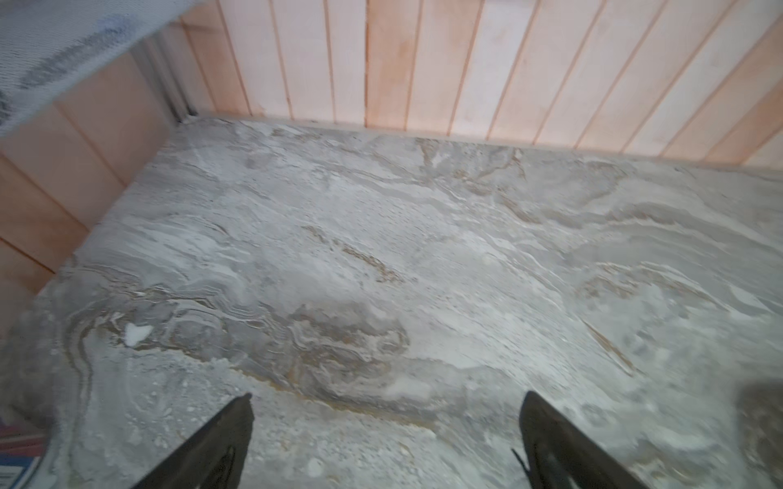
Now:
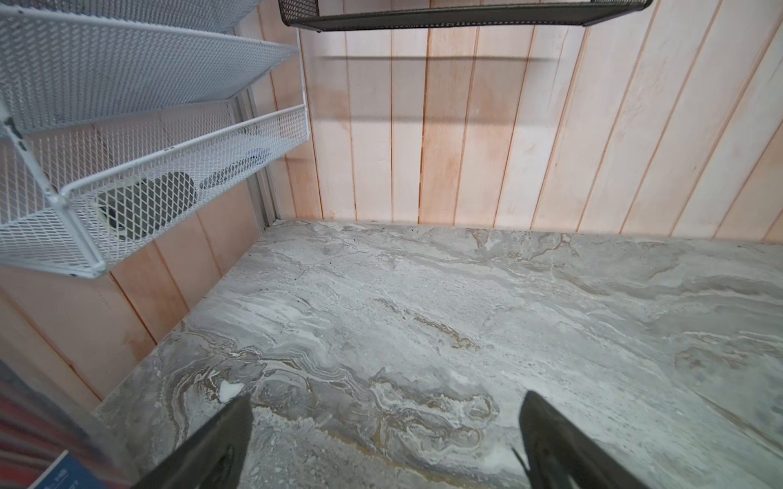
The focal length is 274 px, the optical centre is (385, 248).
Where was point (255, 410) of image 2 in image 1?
[165, 353]
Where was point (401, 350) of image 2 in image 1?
[324, 285]
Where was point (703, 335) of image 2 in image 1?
[609, 266]
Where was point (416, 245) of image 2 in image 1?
[355, 159]
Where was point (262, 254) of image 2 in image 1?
[169, 166]
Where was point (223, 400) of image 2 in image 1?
[130, 344]
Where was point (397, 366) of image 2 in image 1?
[317, 302]
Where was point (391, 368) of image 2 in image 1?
[311, 305]
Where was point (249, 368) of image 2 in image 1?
[158, 309]
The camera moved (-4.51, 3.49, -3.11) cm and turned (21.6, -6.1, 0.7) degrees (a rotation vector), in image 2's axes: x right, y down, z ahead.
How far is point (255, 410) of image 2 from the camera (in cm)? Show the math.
Same point in image 1: (165, 353)
Lens distortion: small, but non-square pixels can throw off triangulation
Depth ≈ 22.1 cm
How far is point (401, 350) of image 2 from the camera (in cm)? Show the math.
Same point in image 1: (324, 285)
Lens distortion: small
Corrected for the turn = (324, 285) rotated by (-21.6, 6.1, -0.7) degrees = (349, 401)
Shift in x = 349 - 401 = -52 px
Pixels from centre = 349 - 385 = -36 px
Depth = (focal length * move right - pixels from centre * move ahead) / shift = (274 * (-4.51) - (-36) * (-3.11)) / (-52) = (-1235.74 - 111.96) / (-52) = -1347.7 / (-52) = 25.9 cm
